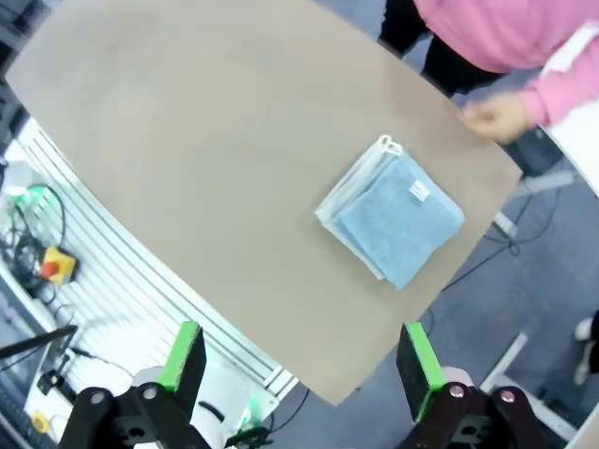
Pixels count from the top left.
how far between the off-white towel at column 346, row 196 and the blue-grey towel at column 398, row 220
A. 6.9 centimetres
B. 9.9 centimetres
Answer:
B
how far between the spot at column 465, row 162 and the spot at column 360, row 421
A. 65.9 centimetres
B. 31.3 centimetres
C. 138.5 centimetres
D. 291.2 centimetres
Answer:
C
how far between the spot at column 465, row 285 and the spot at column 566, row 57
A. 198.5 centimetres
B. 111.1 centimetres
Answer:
B
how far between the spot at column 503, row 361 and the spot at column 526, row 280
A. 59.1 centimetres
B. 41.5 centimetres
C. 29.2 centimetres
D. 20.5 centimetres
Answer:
B
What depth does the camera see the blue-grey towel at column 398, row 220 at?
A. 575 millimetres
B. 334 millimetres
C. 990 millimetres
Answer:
A
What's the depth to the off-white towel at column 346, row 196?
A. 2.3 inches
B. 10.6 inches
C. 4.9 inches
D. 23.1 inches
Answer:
D
